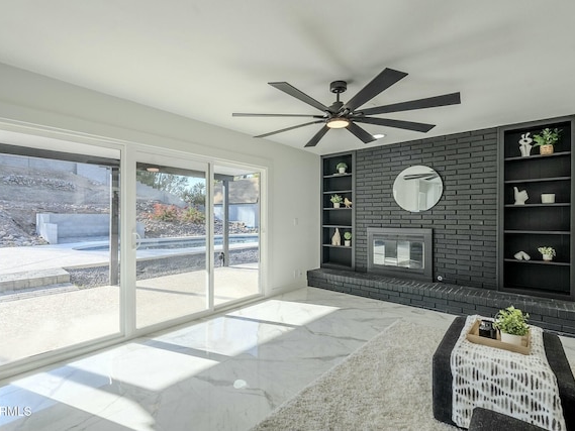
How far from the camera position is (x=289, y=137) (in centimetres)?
465

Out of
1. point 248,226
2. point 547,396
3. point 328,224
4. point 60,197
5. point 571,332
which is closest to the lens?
point 547,396

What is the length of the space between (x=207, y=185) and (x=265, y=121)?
43.6 inches

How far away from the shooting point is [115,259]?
322 centimetres

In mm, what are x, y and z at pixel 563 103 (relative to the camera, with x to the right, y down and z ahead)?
(2892, -1176, 3324)

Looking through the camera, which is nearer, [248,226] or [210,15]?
[210,15]

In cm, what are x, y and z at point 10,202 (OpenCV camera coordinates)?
(-232, -11, 257)

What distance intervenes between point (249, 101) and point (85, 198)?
1.88 metres

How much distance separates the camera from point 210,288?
13.2 ft

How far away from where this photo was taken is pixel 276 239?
5.02 m

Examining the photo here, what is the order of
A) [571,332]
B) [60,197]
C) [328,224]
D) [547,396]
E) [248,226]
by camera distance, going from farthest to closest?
[328,224]
[248,226]
[571,332]
[60,197]
[547,396]

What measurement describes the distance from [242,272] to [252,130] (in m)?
2.10

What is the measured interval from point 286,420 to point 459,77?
296 cm

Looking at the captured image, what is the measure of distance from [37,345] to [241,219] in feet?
8.95

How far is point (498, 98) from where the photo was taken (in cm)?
318

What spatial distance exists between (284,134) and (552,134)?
132 inches

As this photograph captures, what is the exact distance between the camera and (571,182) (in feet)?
12.2

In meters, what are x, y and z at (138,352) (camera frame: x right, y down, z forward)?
(-1.40, 1.29, 2.91)

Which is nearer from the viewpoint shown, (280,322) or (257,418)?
(257,418)

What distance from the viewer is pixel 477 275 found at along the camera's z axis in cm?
438

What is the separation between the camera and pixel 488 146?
4266mm

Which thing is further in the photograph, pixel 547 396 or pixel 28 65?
pixel 28 65

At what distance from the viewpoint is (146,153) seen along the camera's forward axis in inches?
135
